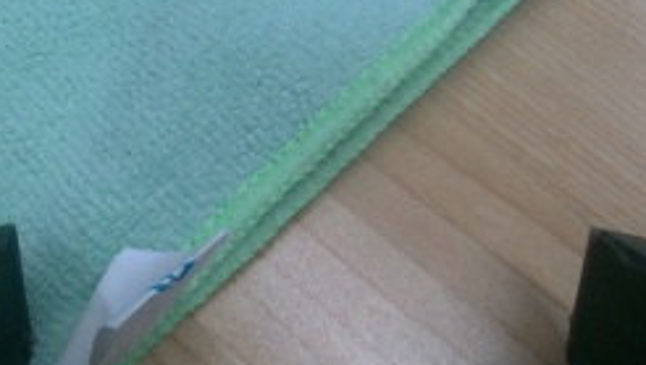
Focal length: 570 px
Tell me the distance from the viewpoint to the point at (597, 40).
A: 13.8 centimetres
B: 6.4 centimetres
A
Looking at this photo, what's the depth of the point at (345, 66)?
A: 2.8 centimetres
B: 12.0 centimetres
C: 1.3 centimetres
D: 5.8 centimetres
B
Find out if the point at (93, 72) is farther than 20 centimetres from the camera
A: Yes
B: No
B
